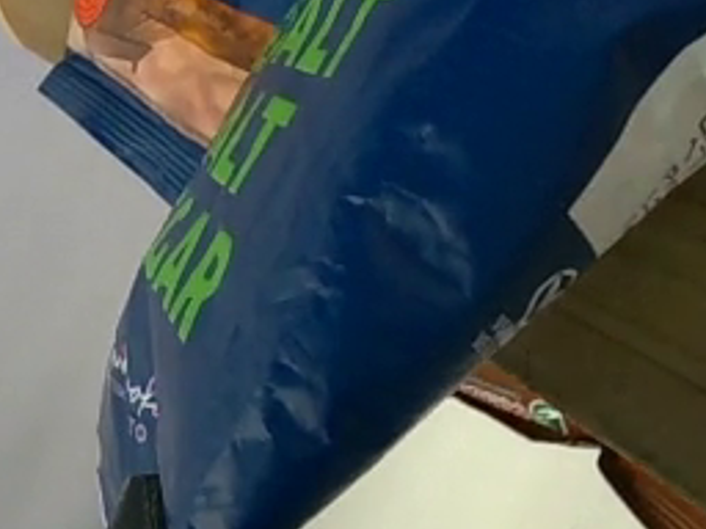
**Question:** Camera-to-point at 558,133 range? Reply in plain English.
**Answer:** Roughly 10.6 centimeters.

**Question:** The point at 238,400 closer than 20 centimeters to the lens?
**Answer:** Yes

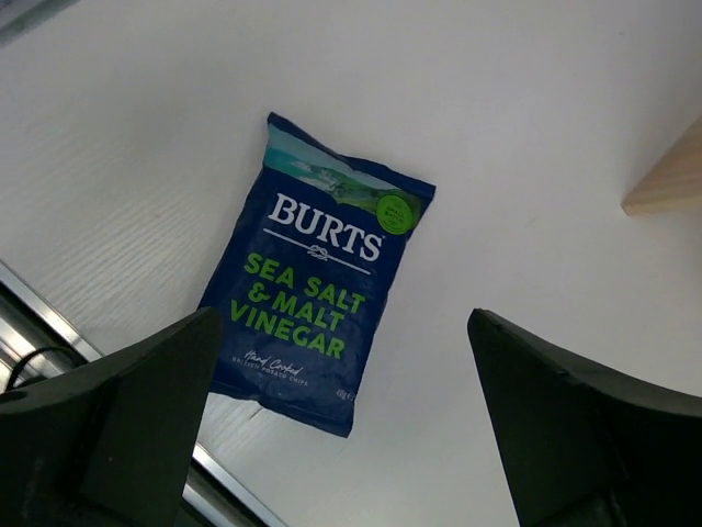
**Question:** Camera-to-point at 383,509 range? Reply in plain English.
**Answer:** Roughly 33.7 centimeters.

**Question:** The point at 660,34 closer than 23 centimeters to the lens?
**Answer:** No

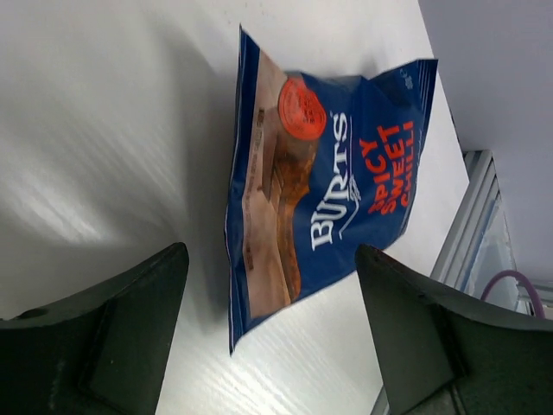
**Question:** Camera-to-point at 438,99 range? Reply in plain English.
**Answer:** Roughly 33.9 centimeters.

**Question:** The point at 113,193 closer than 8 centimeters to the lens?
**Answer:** No

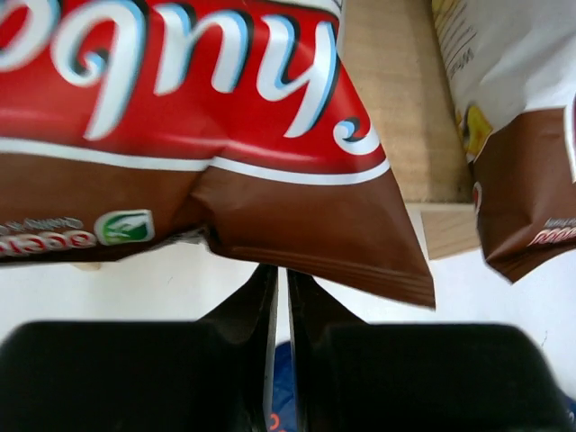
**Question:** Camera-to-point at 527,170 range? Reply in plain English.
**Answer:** Roughly 15.0 centimeters.

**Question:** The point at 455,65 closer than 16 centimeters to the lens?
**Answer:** No

